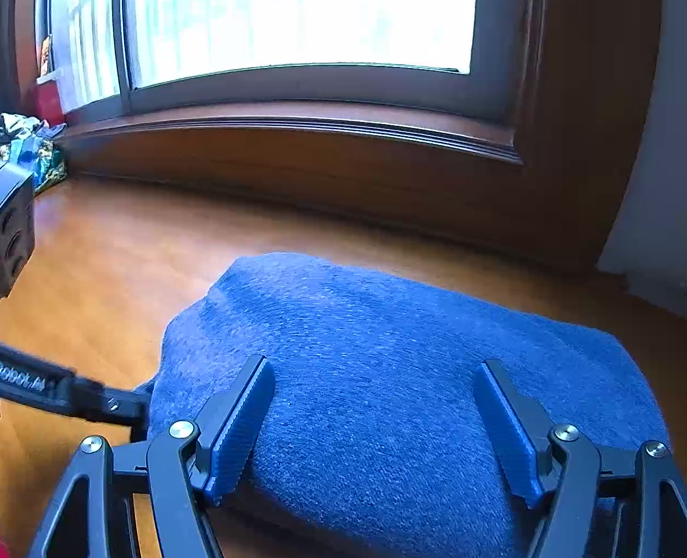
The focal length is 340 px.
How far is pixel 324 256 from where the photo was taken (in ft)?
0.874

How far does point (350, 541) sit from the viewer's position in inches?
3.09

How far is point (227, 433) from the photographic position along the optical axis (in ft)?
0.246

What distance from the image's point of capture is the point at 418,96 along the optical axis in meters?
0.305

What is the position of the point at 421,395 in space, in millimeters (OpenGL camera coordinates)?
(25, -38, -103)

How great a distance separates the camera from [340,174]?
11.29 inches

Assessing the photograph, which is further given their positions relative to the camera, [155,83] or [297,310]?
[155,83]

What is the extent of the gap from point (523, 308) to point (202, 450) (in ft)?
0.700

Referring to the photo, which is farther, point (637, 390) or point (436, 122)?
point (436, 122)

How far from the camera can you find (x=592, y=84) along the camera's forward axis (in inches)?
5.98

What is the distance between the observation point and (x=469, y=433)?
0.091 m

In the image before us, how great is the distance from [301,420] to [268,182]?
276mm

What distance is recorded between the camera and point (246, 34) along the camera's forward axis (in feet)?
1.215

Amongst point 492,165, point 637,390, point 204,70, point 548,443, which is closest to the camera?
point 548,443

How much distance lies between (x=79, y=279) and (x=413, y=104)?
1.263ft

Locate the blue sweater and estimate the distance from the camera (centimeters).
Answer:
(396,390), 10.5 centimeters

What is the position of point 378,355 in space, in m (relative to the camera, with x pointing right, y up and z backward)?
(0.012, -0.027, -0.116)

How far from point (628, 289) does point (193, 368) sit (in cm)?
31.1
